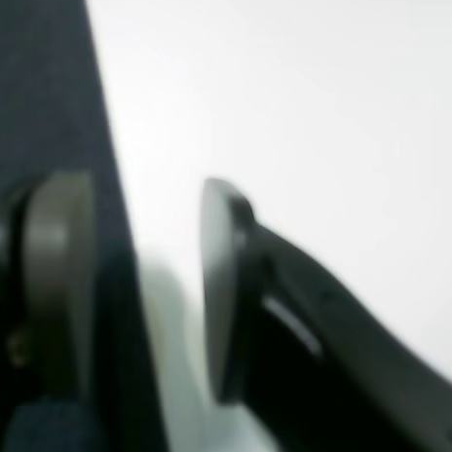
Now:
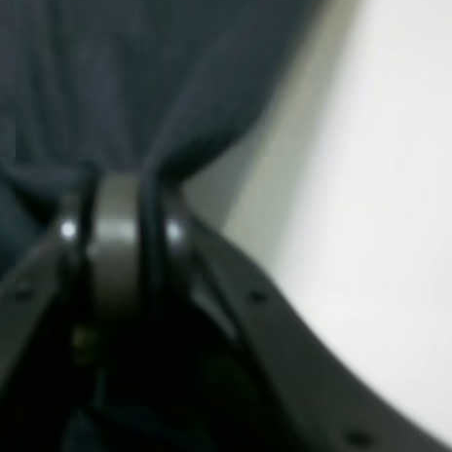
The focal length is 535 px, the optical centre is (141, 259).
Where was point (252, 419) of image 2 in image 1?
on the gripper
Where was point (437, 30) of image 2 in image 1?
[182, 50]
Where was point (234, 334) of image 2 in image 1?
on the gripper
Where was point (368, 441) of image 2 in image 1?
on the gripper
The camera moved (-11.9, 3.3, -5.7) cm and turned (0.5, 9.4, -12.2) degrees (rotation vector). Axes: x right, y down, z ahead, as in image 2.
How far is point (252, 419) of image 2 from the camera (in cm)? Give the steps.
Match in image 1: it moves with the camera, so can't triangulate
Estimated depth ≈ 7.2 cm
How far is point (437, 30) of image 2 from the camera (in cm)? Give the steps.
Match in image 1: (182, 50)
Lens distortion: small
With the camera's turn undone = (182, 50) rotated by (-0.5, -9.4, 12.2) degrees = (137, 60)
Disparity in x = 137 - 437 = -300 px
Pixels from centre = 137 - 141 = -4 px
Depth = (focal length × move right - pixels from centre × move ahead) / disparity = (535 × (-11.9) - (-4) × (-5.7)) / (-300) = (-6366.5 - 22.8) / (-300) = -6389.3 / (-300) = 21.3 cm
